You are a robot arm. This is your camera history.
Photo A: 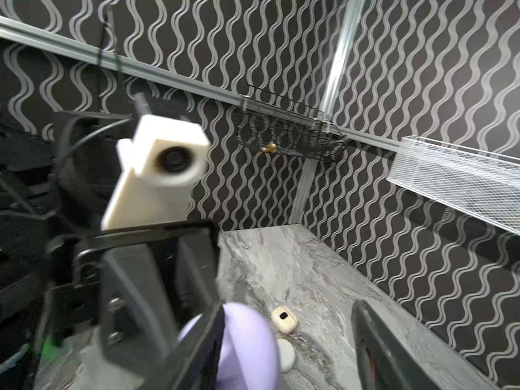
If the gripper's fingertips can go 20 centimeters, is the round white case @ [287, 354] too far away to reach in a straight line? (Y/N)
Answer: Y.
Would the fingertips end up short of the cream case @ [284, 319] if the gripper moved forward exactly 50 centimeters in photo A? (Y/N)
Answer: N.
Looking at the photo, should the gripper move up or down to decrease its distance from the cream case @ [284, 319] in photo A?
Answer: Down.
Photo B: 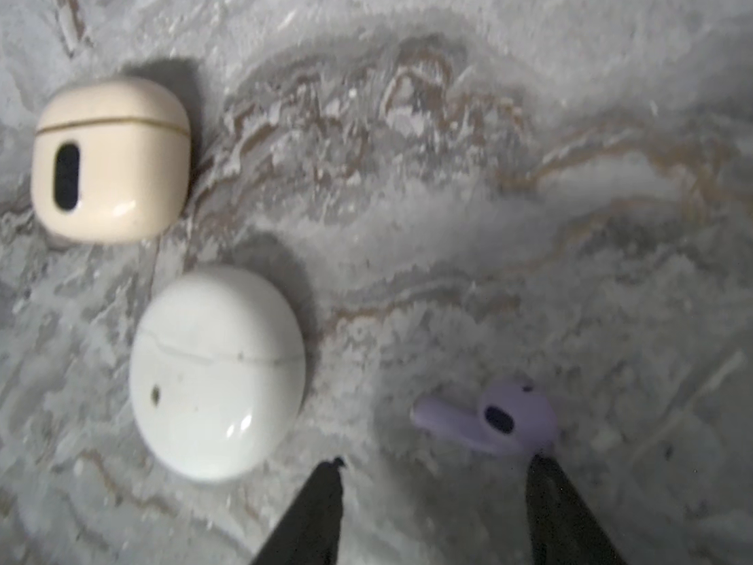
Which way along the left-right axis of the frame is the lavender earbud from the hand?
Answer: Right.
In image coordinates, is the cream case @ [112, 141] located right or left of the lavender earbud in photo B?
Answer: Left.
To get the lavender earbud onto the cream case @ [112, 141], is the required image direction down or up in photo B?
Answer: Up.
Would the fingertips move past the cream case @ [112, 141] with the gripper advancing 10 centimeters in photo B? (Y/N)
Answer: Y.
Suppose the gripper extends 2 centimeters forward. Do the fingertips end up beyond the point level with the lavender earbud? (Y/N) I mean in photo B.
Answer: Y.
